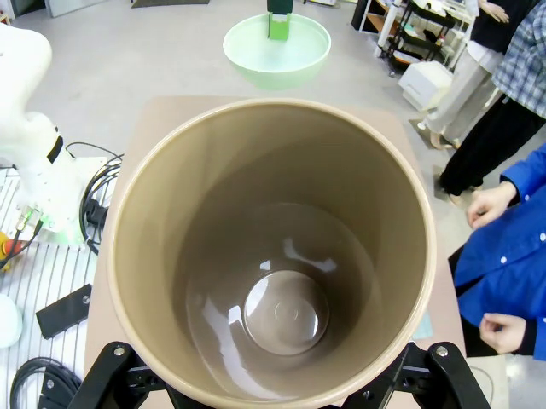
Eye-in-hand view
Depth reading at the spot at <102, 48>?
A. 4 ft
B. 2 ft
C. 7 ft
C.
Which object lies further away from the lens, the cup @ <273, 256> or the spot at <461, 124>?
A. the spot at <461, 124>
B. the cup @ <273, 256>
A.
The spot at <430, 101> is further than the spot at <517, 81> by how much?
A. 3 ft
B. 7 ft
A.
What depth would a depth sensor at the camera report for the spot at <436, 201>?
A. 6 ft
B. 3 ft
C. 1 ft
A.
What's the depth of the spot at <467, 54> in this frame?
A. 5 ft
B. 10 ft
A.
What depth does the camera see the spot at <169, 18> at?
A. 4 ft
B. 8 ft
B.
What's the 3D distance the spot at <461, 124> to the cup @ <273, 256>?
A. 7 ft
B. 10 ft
A.
